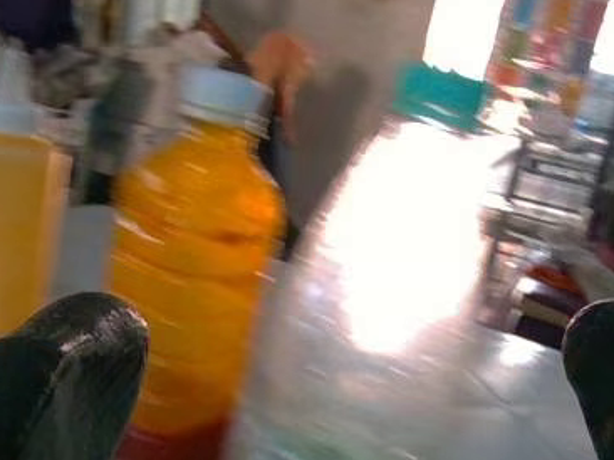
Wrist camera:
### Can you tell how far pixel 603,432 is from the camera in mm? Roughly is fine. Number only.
87

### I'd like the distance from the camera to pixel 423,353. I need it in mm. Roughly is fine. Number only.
188

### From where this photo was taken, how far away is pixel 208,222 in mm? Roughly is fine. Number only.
231

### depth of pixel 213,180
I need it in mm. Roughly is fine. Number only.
236

